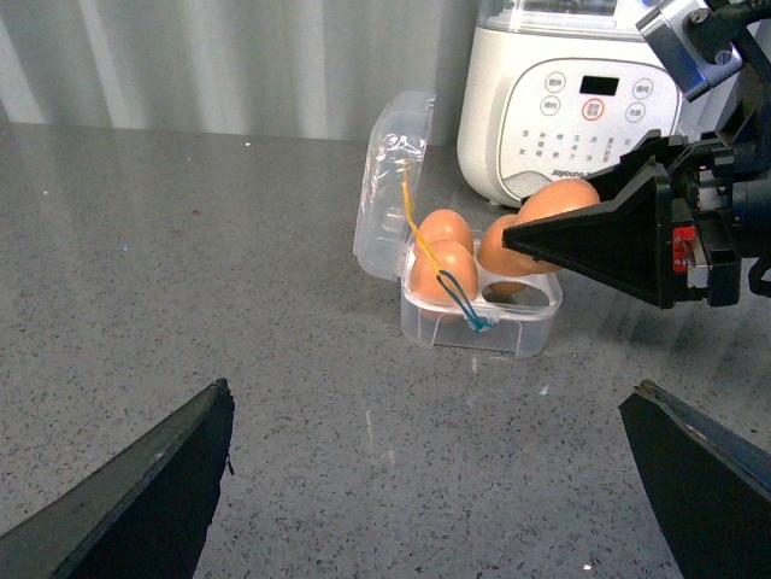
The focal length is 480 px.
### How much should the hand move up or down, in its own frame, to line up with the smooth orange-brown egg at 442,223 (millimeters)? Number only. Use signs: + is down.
51

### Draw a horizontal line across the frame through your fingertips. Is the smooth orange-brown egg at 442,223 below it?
no

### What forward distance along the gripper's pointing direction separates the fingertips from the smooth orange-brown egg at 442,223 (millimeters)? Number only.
228

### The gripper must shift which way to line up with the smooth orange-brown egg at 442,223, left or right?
right

